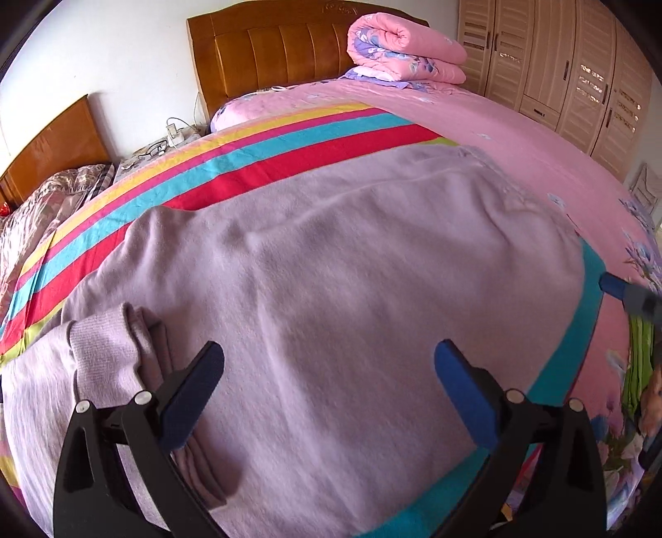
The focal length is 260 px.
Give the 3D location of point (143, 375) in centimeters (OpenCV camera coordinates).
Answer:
(-10.4, 5.8, 10.7)

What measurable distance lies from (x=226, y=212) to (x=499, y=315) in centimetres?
22.2

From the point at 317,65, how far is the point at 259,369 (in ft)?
5.08

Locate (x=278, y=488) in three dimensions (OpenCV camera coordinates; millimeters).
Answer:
(-24, 103, 87)

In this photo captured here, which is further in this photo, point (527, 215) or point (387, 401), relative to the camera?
point (527, 215)

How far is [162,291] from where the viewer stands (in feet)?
0.51

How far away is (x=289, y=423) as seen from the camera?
0.353ft

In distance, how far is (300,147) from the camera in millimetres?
299

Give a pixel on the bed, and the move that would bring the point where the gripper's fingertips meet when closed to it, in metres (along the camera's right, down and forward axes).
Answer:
[517,135], offset (0.705, -0.546, 0.535)

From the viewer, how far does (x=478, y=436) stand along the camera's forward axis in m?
0.06

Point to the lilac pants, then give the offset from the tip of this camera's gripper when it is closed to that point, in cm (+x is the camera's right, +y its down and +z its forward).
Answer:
(331, 298), offset (0.1, -2.0, 1.6)

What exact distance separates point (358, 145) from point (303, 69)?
1.24 metres

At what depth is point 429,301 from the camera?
144 millimetres

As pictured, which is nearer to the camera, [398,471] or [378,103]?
[398,471]

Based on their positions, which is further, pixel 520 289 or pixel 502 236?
pixel 502 236

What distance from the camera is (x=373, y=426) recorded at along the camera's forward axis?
105mm

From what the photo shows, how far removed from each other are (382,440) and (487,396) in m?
0.06

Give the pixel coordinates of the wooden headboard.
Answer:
(268, 54)

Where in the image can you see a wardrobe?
(559,63)

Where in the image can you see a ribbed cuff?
[102, 335]

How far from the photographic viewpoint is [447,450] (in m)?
0.10

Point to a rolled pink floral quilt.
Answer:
(405, 50)

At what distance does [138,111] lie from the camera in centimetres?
85.8
